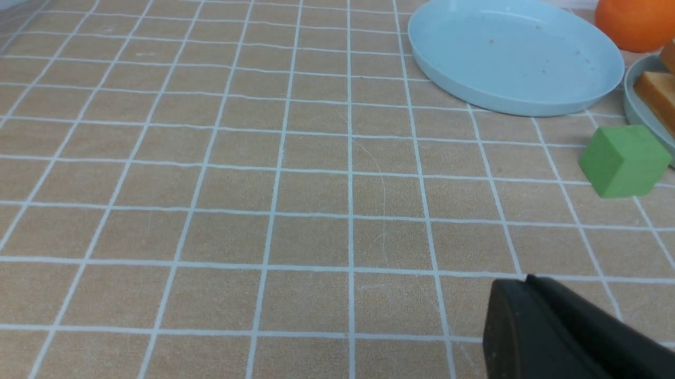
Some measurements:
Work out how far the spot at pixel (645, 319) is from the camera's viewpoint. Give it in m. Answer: 0.26 m.
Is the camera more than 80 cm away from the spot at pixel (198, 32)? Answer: Nope.
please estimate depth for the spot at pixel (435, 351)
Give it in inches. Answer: 9 in.
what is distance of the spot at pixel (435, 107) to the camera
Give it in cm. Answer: 38 cm.
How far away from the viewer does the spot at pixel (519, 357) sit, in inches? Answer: 3 in.
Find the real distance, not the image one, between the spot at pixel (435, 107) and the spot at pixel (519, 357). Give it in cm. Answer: 31 cm.
